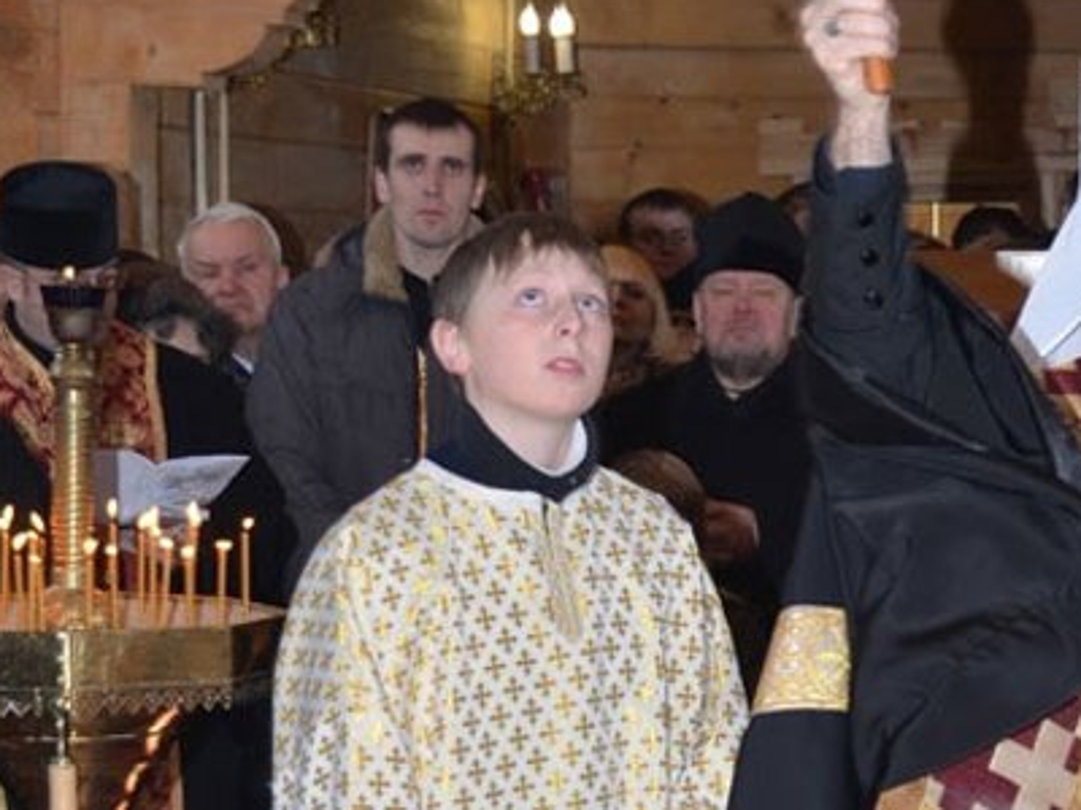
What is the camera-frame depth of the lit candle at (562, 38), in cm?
1349.2
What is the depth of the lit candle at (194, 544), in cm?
448.6
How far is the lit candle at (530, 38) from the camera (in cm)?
1352.3
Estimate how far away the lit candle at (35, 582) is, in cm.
449.6
